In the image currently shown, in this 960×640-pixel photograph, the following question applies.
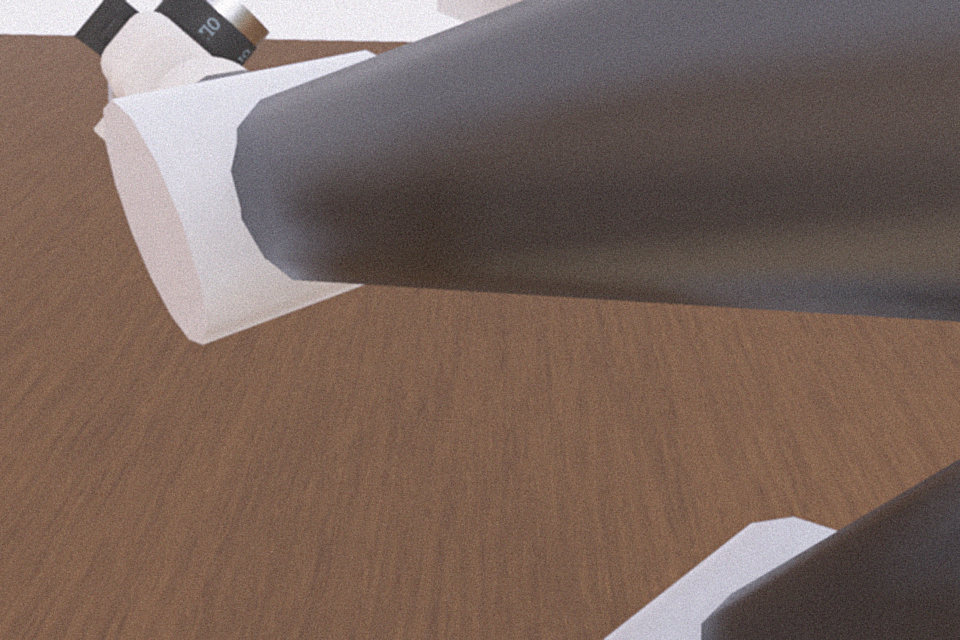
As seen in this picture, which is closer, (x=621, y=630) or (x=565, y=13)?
(x=565, y=13)

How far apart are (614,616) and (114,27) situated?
1.160 metres

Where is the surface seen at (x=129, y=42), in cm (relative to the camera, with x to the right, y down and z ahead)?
(-19.9, -15.8, 43.0)

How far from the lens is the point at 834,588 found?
0.608 feet

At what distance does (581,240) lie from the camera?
164 millimetres

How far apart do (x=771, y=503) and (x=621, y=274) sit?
4.853 ft

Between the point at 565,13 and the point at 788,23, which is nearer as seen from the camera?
the point at 788,23

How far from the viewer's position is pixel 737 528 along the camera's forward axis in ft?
4.720

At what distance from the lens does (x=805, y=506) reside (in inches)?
58.44

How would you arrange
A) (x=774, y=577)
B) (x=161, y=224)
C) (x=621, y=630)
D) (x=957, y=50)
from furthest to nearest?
(x=161, y=224)
(x=621, y=630)
(x=774, y=577)
(x=957, y=50)

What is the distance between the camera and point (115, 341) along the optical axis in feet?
6.220

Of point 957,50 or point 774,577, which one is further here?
point 774,577

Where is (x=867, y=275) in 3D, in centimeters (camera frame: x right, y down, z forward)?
(6.3, -0.7, 12.3)

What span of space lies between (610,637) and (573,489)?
127.1 centimetres

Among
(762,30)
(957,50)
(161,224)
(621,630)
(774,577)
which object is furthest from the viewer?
(161,224)

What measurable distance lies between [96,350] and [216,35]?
61.74 inches

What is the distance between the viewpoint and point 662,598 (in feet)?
0.926

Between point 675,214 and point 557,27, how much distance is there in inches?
1.97

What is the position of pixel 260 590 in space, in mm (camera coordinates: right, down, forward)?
(-383, 472, 1317)

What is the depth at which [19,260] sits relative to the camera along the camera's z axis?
220.9cm

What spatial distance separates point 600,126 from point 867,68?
50mm

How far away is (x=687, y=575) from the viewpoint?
0.293 metres

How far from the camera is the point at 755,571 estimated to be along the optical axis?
0.888 feet
